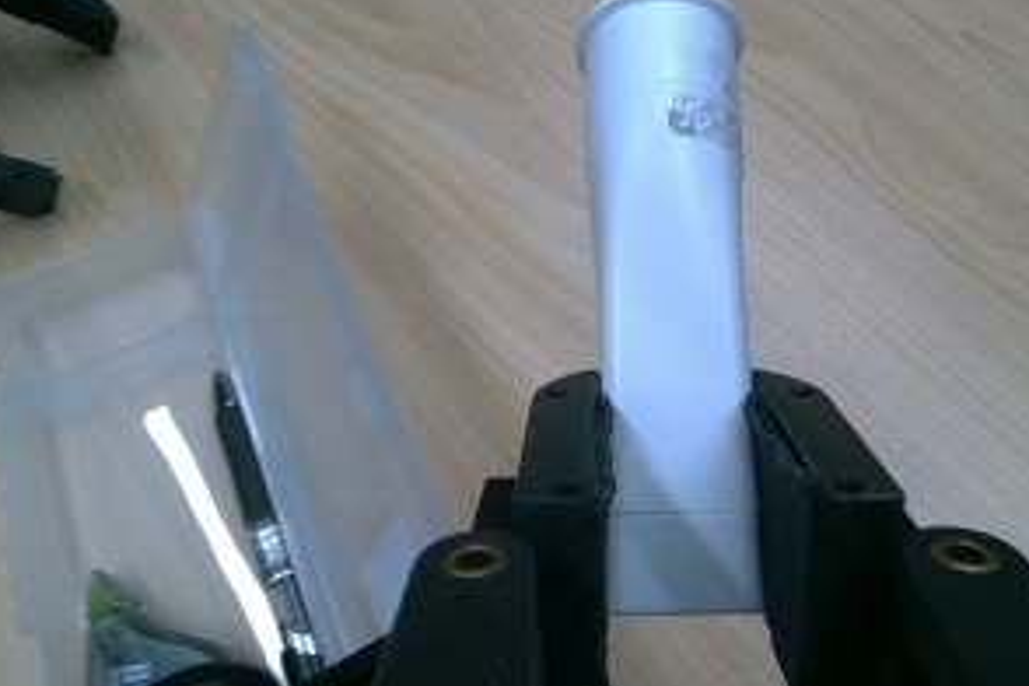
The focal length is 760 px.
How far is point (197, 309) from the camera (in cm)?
25.4
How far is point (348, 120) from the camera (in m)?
0.288
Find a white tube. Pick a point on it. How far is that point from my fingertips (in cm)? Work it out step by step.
Where the fingertips would meet: pixel (667, 436), depth ≈ 11.2 cm
White tube: pixel (663, 33), depth ≈ 11.0 cm
Forward = object depth - fingertip depth = 11.0 - 11.2 = -0.2 cm
Right of the fingertips ≈ -0.1 cm
Down from the fingertips ≈ -5.9 cm
Total distance = √(forward² + right² + down²) = √((-0.2)² + (-0.1)² + (-5.9)²) = 5.9 cm
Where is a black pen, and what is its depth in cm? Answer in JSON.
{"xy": [278, 568], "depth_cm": 21.8}
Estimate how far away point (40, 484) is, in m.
0.231
